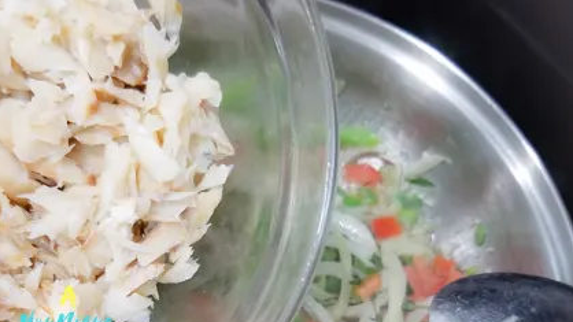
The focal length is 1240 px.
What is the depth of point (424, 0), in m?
0.513
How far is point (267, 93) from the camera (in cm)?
42.0
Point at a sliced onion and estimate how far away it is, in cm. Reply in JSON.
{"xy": [394, 300], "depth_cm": 49.5}
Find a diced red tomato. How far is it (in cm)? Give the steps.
Pixel: (431, 276)
Endpoints: (409, 282), (455, 266)
Size in the image = √((455 - 409)² + (282 - 266)²) = 49 px
Real size ≈ 2.0 cm
Distance from the camera = focal length · real size / size in the image = 1240 · 2.0 / 49 = 50.6 cm
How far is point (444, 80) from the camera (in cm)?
50.1
